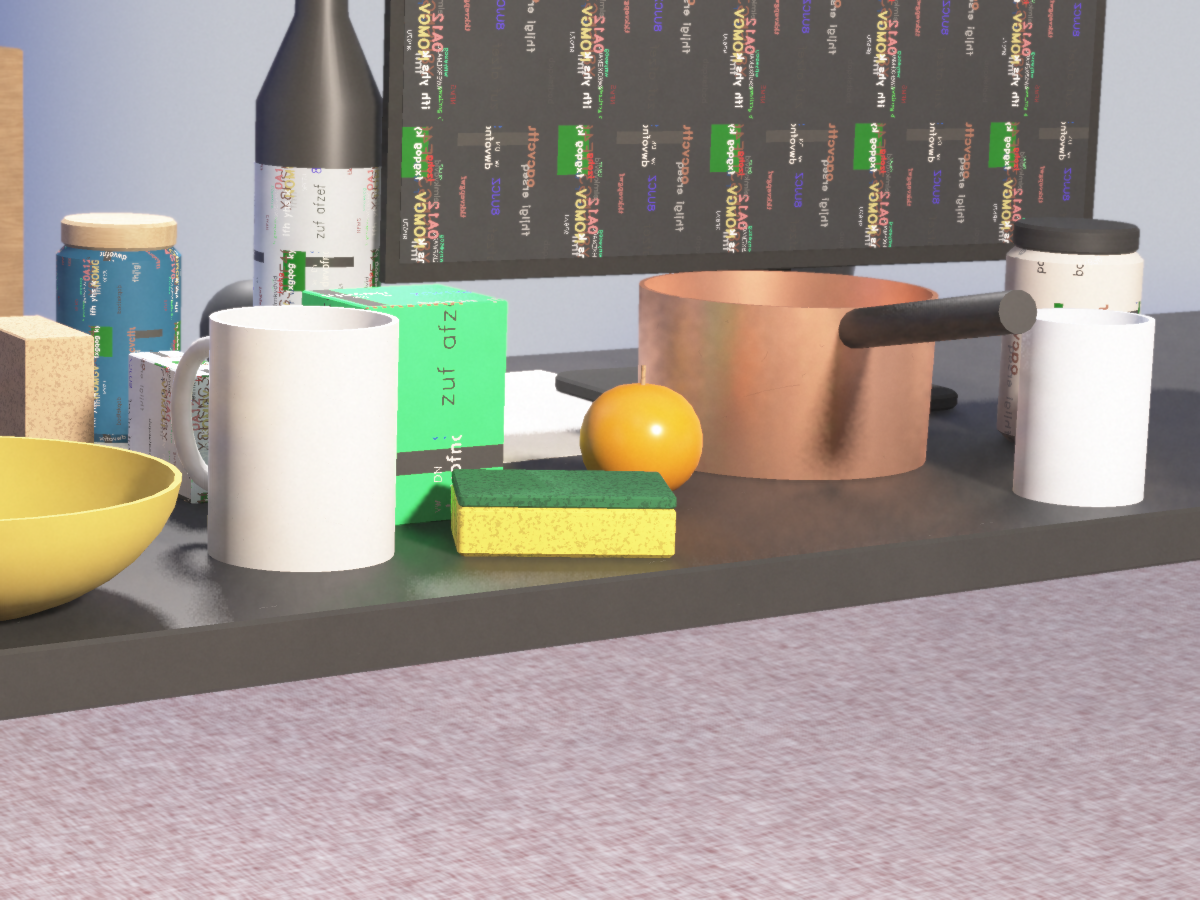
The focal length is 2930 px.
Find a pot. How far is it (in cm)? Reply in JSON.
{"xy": [808, 365], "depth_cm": 158.4}
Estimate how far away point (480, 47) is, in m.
1.724
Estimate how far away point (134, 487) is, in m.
1.307
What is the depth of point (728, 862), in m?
3.901
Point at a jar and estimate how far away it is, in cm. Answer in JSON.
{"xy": [119, 300], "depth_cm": 162.0}
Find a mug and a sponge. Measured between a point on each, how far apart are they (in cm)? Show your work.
Mug: pixel (1084, 407), depth: about 154.2 cm
Sponge: pixel (562, 513), depth: about 137.9 cm
Difference across the image: about 27.8 cm
Depth difference = 154.2 - 137.9 = 16.3 cm
Straight-line distance = sqrt(difference across the image^2 + depth difference^2) = sqrt(27.8^2 + 16.3^2) = 32.2 cm
